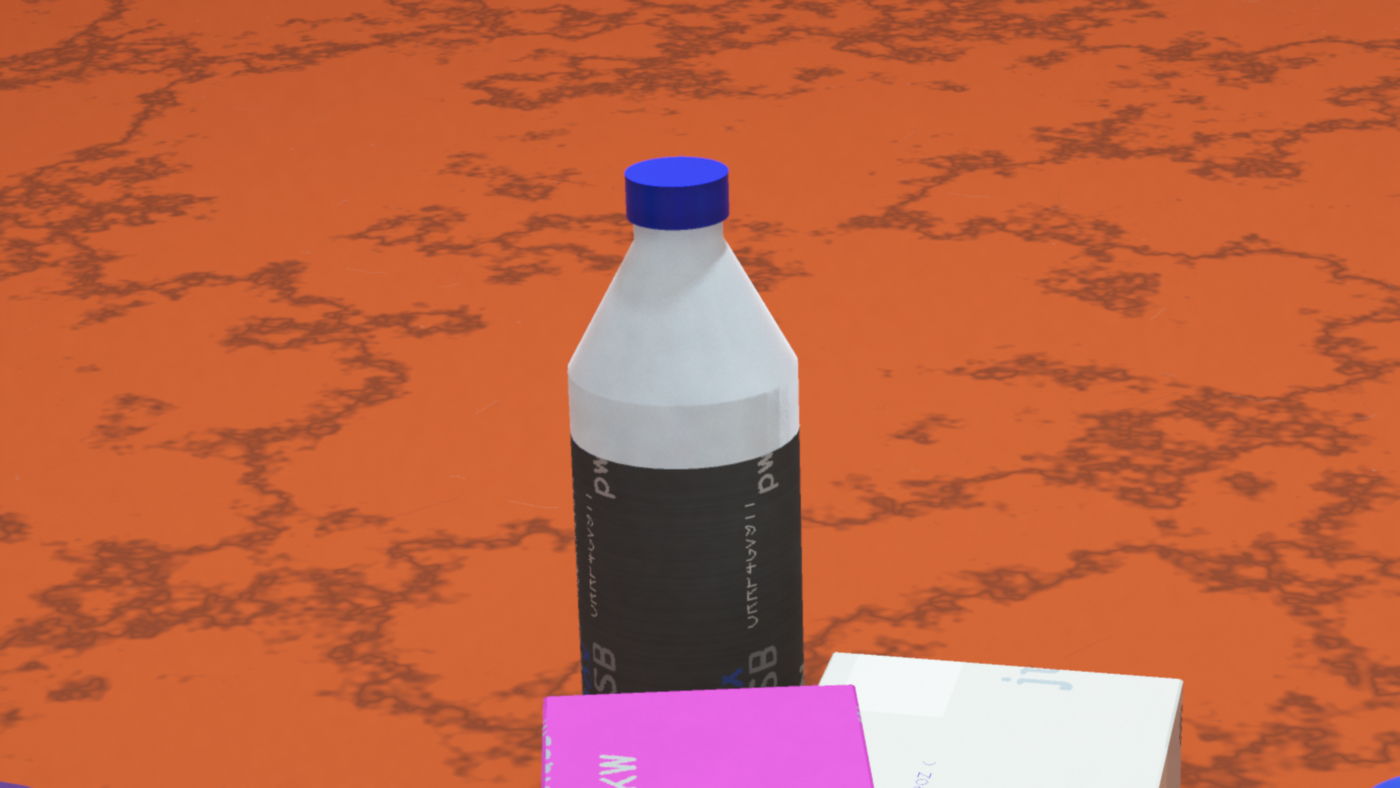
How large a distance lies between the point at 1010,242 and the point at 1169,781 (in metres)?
0.631

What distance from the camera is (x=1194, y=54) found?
1.779 m

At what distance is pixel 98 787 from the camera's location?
3.244ft

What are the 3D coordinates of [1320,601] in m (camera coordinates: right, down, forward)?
(0.213, 0.071, 1.092)

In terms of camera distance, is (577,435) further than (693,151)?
No

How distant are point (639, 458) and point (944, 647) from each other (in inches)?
7.66

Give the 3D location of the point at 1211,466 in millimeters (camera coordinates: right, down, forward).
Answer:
(195, 28, 1209)

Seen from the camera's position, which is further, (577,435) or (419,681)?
(419,681)

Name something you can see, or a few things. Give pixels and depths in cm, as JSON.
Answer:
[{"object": "bottle", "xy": [685, 458], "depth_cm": 91.0}]

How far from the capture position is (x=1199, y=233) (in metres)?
1.477

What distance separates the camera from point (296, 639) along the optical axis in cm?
108.7

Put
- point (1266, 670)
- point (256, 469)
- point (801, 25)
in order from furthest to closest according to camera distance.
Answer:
point (801, 25), point (256, 469), point (1266, 670)

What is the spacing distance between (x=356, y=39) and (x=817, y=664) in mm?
895

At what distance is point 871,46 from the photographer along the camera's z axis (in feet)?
5.958

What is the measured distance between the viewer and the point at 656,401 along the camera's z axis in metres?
0.905

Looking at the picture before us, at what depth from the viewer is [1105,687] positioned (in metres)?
0.888

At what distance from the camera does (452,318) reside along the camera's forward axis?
139.4 cm

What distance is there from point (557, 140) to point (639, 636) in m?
0.750
